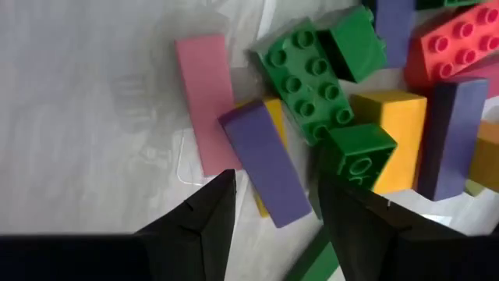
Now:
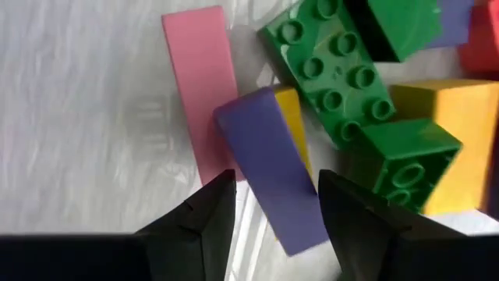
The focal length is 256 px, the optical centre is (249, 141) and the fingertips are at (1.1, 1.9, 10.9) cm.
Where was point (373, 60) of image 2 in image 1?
[337, 78]
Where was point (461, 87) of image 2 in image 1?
[399, 101]
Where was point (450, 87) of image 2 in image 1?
[392, 101]
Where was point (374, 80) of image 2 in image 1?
[338, 95]
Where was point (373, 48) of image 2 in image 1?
[338, 70]
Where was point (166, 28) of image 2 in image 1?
[178, 51]
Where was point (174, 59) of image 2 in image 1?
[184, 75]
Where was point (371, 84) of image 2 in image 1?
[336, 98]
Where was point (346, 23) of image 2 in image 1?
[319, 51]
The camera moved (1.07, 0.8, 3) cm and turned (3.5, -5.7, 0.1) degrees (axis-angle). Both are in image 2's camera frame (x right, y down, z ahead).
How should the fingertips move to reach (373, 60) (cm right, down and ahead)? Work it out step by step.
Match in image 1: (337, 78)
Lens distortion: small
With the camera's turn undone = (337, 78) rotated by (-3.5, 5.7, -0.1) degrees = (365, 92)
Disparity in y = 92 - 60 = 32 px
Pixels from centre = 92 - 141 = -49 px
Depth = (focal length * move down - pixels from centre * move ahead) / disparity = (256 * 0.8 - (-49) * 3) / 32 = (204.8 - (-147)) / 32 = 351.8 / 32 = 11.0 cm
Right of the camera = (x - centre x) * depth / focal length = (373 - 249) * 11.0 / 256 = 5.3 cm
Down from the camera = (y - centre y) * depth / focal length = (60 - 141) * 11.0 / 256 = -3.5 cm
From the fingertips = (right, down, depth) - fingertips = (5.3, -3.5, 11.0) - (1.1, 1.9, 10.9) = (4.2, -5.4, 0.1) cm
Would closing now pinch that exact spot? no
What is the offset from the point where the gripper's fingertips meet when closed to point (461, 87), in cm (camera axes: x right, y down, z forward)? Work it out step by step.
Match in image 1: (399, 101)
Lens distortion: small
With the camera's turn undone = (399, 101) rotated by (-3.5, 5.7, -0.1) degrees = (434, 114)
Disparity in x = 434 - 461 = -27 px
Pixels from centre = 434 - 249 = 185 px
Depth = (focal length * move right - pixels from centre * move ahead) / disparity = (256 * 1.07 - 185 * 3) / (-27) = (273.92 - 555) / (-27) = -281.08 / (-27) = 10.4 cm
Right of the camera = (x - centre x) * depth / focal length = (461 - 249) * 10.4 / 256 = 8.6 cm
Down from the camera = (y - centre y) * depth / focal length = (87 - 141) * 10.4 / 256 = -2.2 cm
From the fingertips = (right, down, depth) - fingertips = (8.6, -2.2, 10.4) - (1.1, 1.9, 10.9) = (7.5, -4.1, -0.5) cm
Would closing now pinch that exact spot? no
